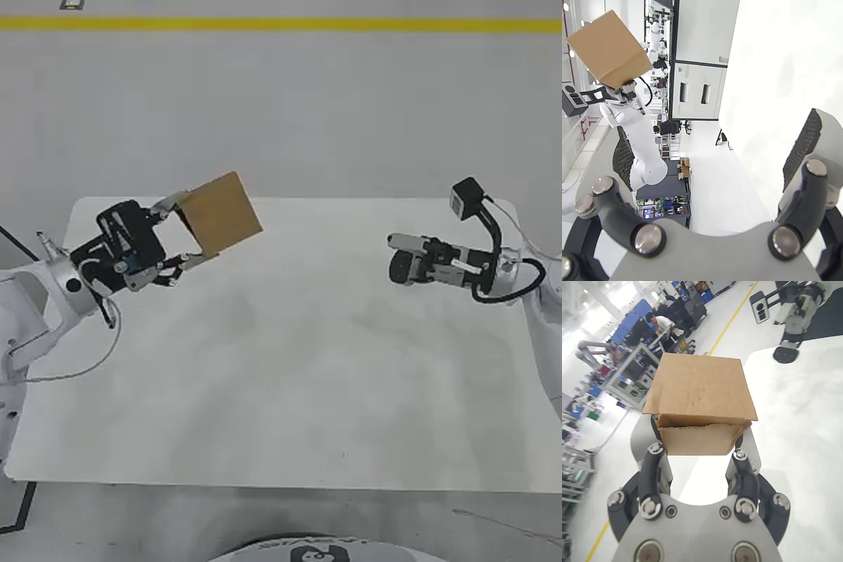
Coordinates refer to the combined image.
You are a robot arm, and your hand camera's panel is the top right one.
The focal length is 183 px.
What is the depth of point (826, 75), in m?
0.306
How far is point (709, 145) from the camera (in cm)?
352.4
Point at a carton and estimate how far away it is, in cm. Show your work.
Location: (608, 49)
Endpoints: (588, 68), (633, 35)
Span in pixels = sqrt((633 - 588)^2 + (68 - 35)^2) = 56 px
Actual span: about 7.8 cm
Distance = focal length * actual span / span in pixels = 183 * 7.8 / 56 = 25.5 cm
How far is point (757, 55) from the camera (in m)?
0.533
